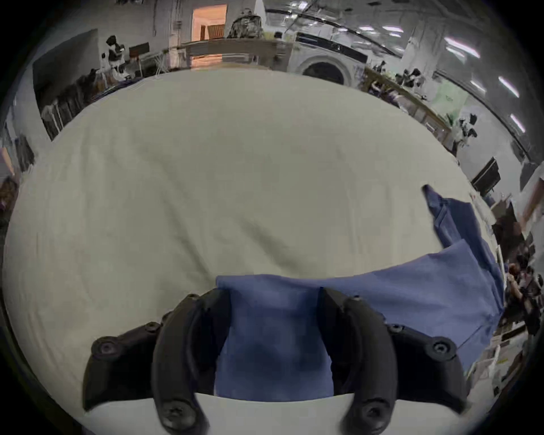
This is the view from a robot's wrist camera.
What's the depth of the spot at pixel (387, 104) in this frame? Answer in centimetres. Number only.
59.3
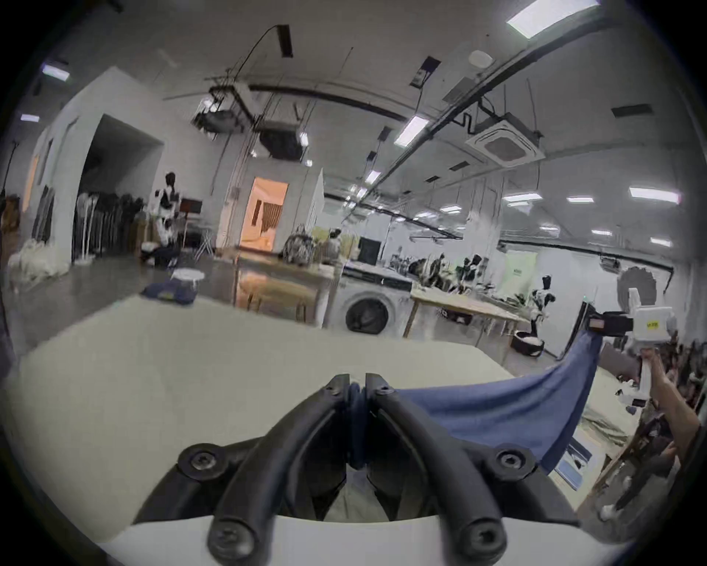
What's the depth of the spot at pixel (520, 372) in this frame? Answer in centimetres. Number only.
240.1
